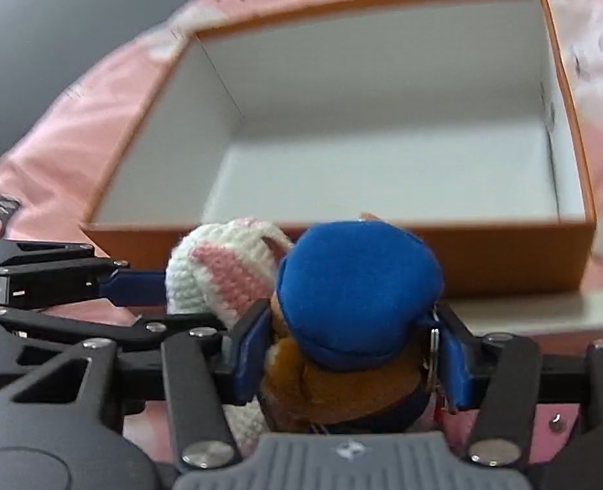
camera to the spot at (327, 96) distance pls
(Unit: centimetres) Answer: 43.4 centimetres
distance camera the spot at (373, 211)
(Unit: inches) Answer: 14.4 inches
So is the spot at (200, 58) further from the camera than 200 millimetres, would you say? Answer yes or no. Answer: yes
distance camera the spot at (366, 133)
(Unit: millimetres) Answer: 411 millimetres
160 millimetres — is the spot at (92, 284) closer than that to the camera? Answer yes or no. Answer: no
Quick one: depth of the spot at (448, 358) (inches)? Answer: 4.3 inches
